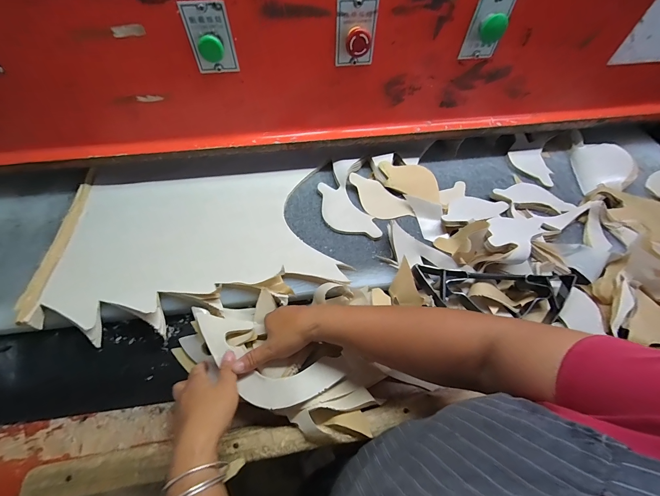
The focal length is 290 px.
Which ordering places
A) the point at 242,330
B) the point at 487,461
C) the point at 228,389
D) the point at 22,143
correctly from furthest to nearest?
the point at 22,143, the point at 242,330, the point at 228,389, the point at 487,461

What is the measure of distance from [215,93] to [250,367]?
434mm

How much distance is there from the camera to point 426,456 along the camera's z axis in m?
0.221

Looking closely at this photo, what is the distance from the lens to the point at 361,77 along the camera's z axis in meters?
0.500

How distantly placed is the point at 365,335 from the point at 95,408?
16.16 inches

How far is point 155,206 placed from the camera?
0.605 metres

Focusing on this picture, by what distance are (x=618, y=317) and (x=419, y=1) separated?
58.5cm

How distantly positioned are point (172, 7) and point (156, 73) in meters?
0.101

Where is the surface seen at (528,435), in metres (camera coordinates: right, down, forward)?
(0.130, 0.122, 0.192)

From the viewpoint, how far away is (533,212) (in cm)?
60.4

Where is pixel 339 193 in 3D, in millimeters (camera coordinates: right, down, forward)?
(20, -112, 599)

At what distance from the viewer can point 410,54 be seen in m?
0.477

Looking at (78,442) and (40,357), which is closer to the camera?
(78,442)

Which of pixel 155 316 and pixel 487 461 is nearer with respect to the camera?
pixel 487 461

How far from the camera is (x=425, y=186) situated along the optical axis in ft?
1.980

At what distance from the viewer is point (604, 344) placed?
9.16 inches

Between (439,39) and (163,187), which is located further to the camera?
(163,187)

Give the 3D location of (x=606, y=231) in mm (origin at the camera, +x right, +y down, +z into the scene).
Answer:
(540, -32, 571)

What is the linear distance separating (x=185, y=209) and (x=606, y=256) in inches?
32.44

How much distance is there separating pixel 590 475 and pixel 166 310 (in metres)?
0.535

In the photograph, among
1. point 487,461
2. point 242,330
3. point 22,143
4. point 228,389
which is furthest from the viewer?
point 22,143

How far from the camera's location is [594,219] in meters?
0.567

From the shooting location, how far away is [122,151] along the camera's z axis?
0.530 m
